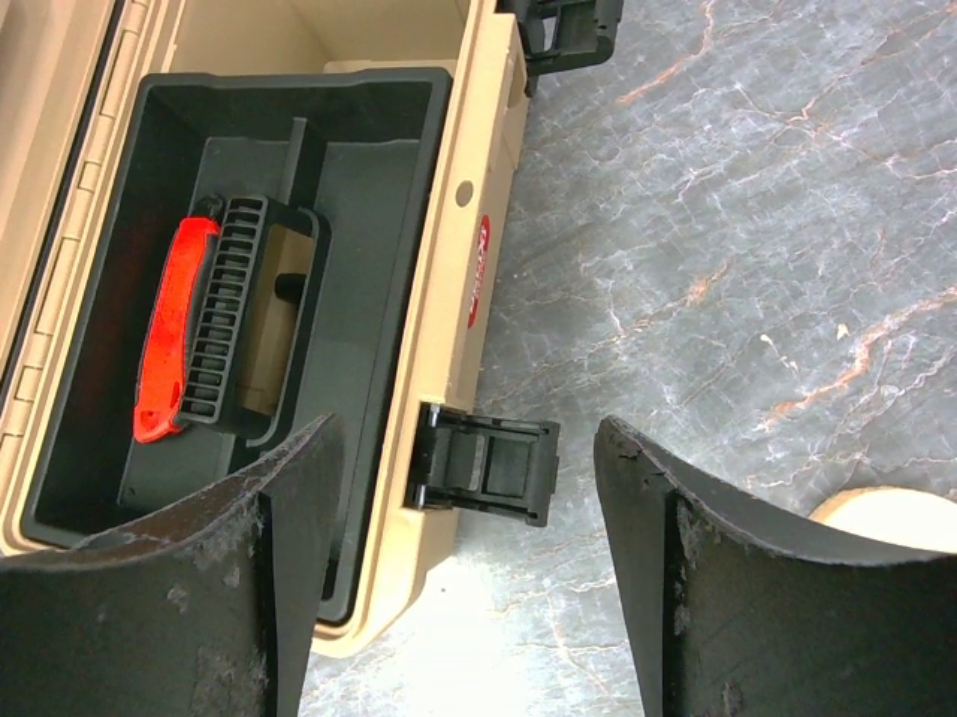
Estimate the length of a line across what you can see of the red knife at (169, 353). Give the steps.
True size ≈ 14.1 cm
Endpoints: (152, 440), (196, 218)
Size in pixels = √((196 − 152)² + (440 − 218)²) = 226 px
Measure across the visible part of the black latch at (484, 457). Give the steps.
True size ≈ 4.8 cm
Endpoints: (477, 510), (491, 417)
Size in pixels = √((491 − 477)² + (510 − 417)²) = 94 px
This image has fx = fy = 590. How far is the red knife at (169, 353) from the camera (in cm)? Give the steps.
Depth = focal length × true size ÷ size in pixels = 590 × 14.1 ÷ 226 = 36.8 cm
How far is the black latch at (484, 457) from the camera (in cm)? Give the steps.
Depth = focal length × true size ÷ size in pixels = 590 × 4.8 ÷ 94 = 30.1 cm
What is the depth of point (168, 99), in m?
0.36
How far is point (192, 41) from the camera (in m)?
0.39
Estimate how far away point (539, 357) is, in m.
0.44
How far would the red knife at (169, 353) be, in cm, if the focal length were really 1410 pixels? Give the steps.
Depth = focal length × true size ÷ size in pixels = 1410 × 14.1 ÷ 226 = 88.0 cm
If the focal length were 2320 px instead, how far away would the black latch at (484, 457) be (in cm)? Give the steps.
Depth = focal length × true size ÷ size in pixels = 2320 × 4.8 ÷ 94 = 118.5 cm
